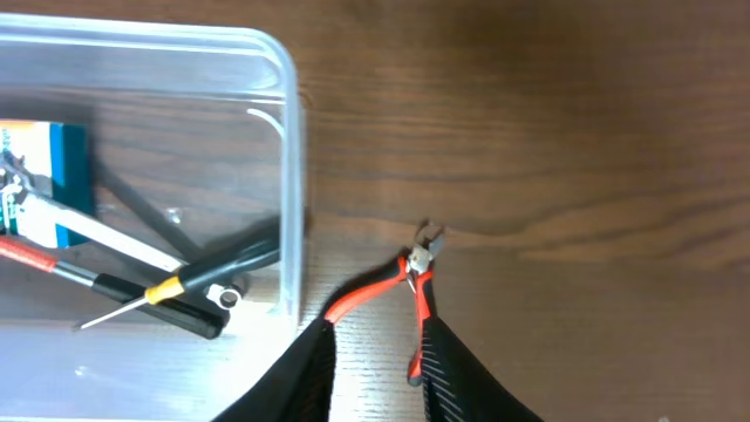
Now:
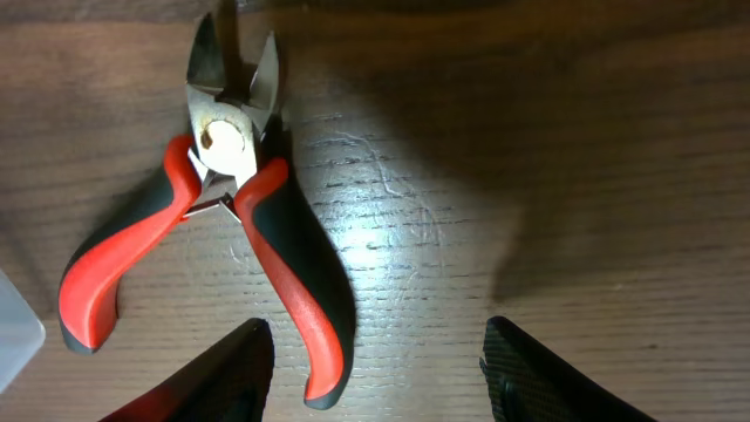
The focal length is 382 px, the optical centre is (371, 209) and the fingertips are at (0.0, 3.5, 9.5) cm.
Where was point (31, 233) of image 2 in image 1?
[314, 285]
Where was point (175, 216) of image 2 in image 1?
[396, 281]
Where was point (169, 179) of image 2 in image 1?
[398, 267]
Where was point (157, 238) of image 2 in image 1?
[388, 288]
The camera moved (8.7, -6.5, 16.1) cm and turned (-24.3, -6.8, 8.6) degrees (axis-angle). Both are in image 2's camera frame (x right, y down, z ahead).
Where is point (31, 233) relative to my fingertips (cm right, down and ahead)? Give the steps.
Match in image 1: (314, 285)
Lens distortion: small
Corrected for the turn = (314, 285) rotated by (24.3, 6.8, -8.6) degrees = (360, 125)
Disparity in x = 360 - 31 = 329 px
Pixels from centre = 360 - 371 = -11 px
Depth = (focal length * move right - pixels from centre * move ahead) / disparity = (382 * 8.7 - (-11) * 16.1) / 329 = (3323.4 - (-177.1)) / 329 = 3500.5 / 329 = 10.6 cm
Right of the camera ≈ -9.6 cm
Down from the camera ≈ 0.7 cm
From the fingertips = (right, down, depth) - fingertips = (-9.6, 0.7, 10.6) - (0.0, 3.5, 9.5) = (-9.6, -2.8, 1.1) cm
Between the fingers? no
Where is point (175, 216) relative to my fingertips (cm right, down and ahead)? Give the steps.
Match in image 1: (396, 281)
Lens distortion: small
Corrected for the turn = (396, 281) rotated by (24.3, 6.8, -8.6) degrees = (442, 108)
Disparity in x = 442 - 175 = 267 px
Pixels from centre = 442 - 371 = 71 px
Depth = (focal length * move right - pixels from centre * move ahead) / disparity = (382 * 8.7 - 71 * 16.1) / 267 = (3323.4 - 1143.1) / 267 = 2180.3 / 267 = 8.2 cm
Right of the camera = (x - centre x) * depth / focal length = (175 - 371) * 8.2 / 382 = -4.2 cm
Down from the camera = (y - centre y) * depth / focal length = (216 - 209) * 8.2 / 382 = 0.2 cm
From the fingertips = (right, down, depth) - fingertips = (-4.2, 0.2, 8.2) - (0.0, 3.5, 9.5) = (-4.2, -3.3, -1.3) cm
Between the fingers? no
